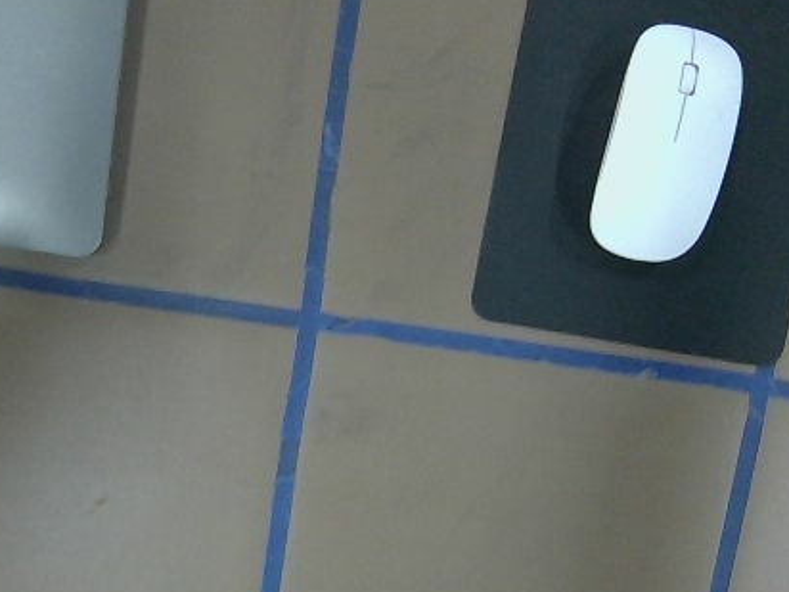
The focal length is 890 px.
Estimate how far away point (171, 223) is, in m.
0.442
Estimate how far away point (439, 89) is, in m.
0.437
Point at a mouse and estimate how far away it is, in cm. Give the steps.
Position in the image: (680, 92)
Edges: (638, 261), (699, 30)
Span in the image = sqrt((699 - 638)^2 + (261 - 30)^2) = 239 px
Real span: about 11.3 cm
Distance from the camera = focal length * real span / span in the image = 890 * 11.3 / 239 = 42.1 cm
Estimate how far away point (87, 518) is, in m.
0.462
